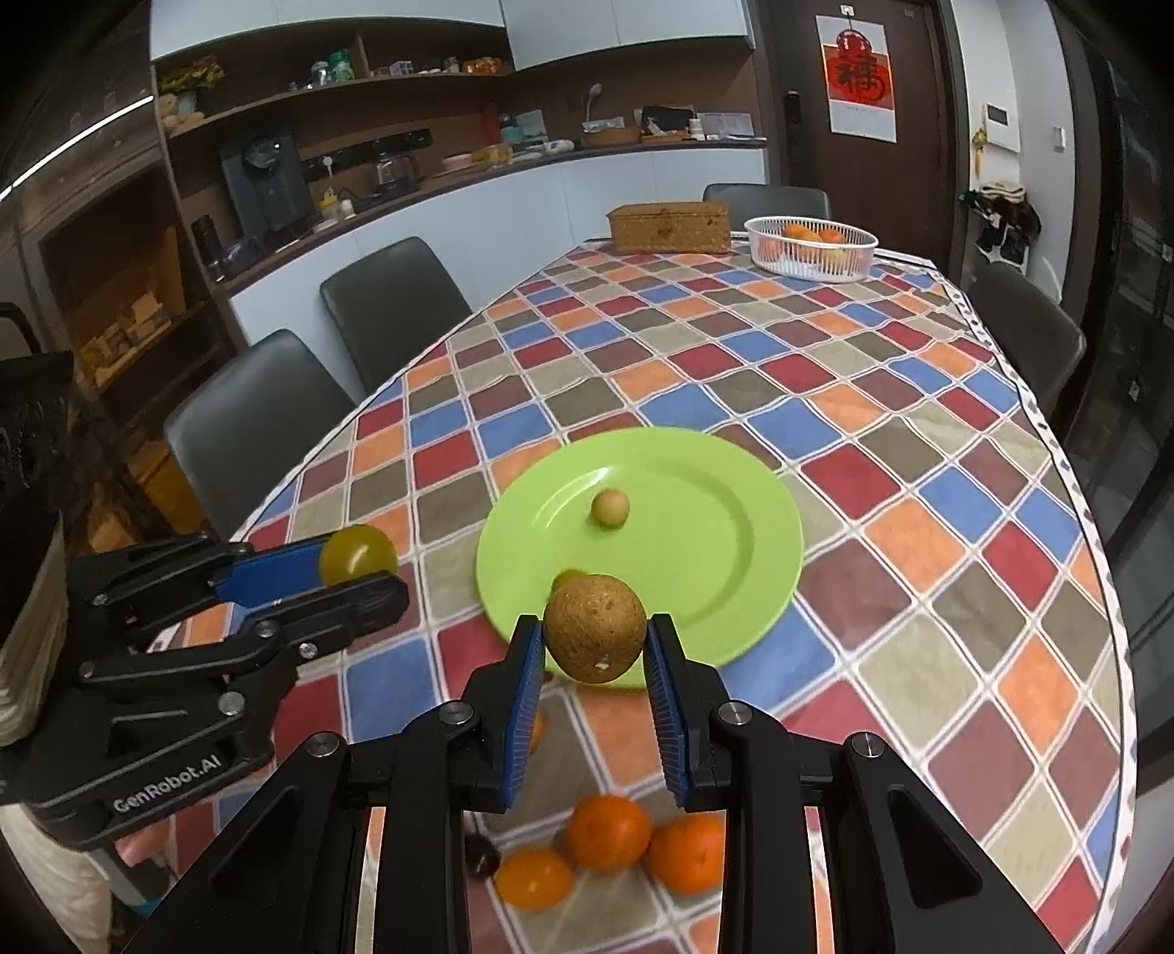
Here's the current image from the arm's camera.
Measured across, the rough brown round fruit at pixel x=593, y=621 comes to 2.5 centimeters.
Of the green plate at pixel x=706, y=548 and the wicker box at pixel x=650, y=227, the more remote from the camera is the wicker box.
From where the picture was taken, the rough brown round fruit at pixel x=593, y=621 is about 10.8 centimeters away.
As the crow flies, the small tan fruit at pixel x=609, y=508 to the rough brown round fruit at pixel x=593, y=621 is 20.7 centimeters.
